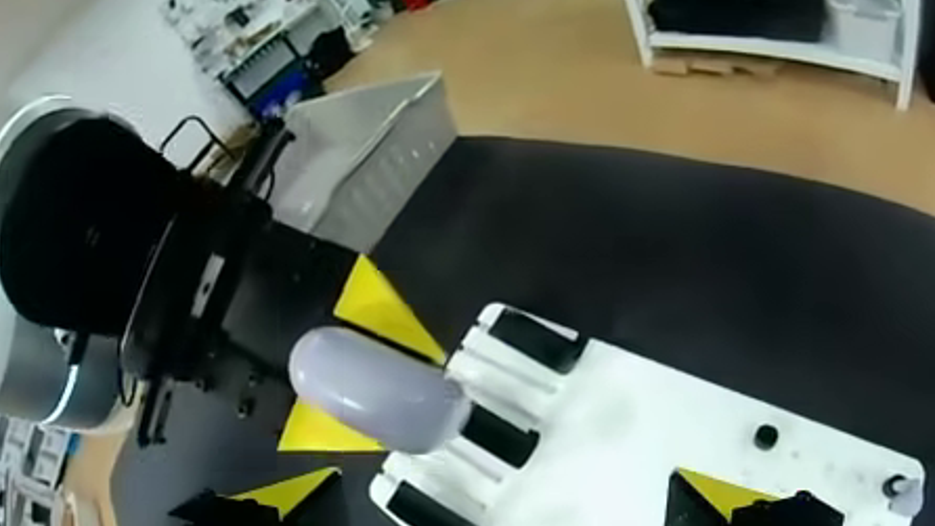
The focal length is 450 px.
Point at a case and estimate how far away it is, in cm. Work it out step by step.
Pixel: (378, 390)
Edges: (359, 432), (396, 349)
Span in pixels = sqrt((396 - 359)^2 + (432 - 349)^2) = 91 px
True span: about 2.4 cm
Distance = focal length * true span / span in pixels = 450 * 2.4 / 91 = 11.9 cm
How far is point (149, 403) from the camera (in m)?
0.120
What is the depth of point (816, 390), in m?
0.204
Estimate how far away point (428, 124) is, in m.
0.421
